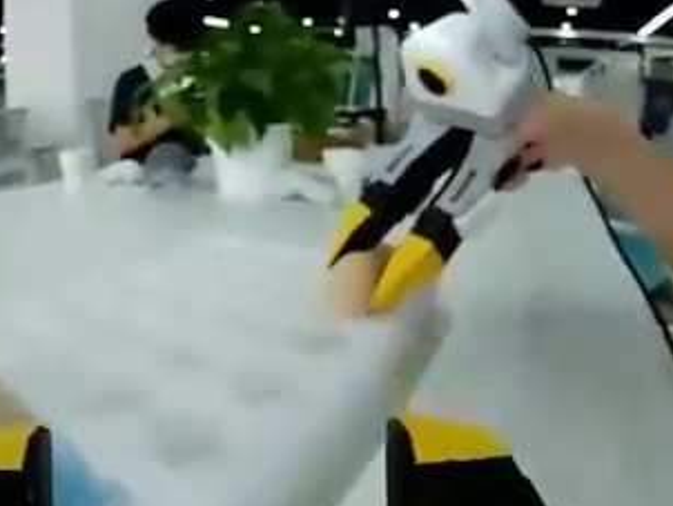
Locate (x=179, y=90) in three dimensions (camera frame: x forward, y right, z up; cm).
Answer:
(74.7, -26.3, 28.1)

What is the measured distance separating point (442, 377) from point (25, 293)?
0.363 m

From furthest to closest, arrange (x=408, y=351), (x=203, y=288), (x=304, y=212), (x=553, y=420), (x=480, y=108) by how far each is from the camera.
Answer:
(x=304, y=212) → (x=203, y=288) → (x=408, y=351) → (x=480, y=108) → (x=553, y=420)

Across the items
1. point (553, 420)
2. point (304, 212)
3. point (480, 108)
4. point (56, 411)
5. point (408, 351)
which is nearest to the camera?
point (56, 411)

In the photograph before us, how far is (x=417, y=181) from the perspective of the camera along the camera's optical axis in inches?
12.87

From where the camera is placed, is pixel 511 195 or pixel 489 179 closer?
pixel 489 179

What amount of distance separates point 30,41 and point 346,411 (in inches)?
153.10

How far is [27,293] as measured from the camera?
1.213 ft

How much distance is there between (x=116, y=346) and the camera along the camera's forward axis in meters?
0.241

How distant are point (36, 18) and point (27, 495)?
12.789 feet

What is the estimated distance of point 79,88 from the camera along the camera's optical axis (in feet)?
9.148

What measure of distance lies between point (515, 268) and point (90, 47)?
3360 millimetres

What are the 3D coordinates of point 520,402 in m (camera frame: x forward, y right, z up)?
(0.256, 0.113, -0.087)

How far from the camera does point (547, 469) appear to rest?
20.1 cm

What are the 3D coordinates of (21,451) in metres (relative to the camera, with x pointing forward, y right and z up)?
(0.079, -0.064, -0.046)

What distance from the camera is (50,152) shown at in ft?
8.779

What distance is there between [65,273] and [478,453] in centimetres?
45.1

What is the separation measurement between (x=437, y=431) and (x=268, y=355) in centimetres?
15.9

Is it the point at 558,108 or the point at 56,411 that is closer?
the point at 56,411

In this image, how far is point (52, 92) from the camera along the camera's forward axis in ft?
9.296

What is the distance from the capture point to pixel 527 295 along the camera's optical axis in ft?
1.338

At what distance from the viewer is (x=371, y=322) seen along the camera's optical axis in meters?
0.292

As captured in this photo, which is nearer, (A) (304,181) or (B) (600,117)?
(B) (600,117)
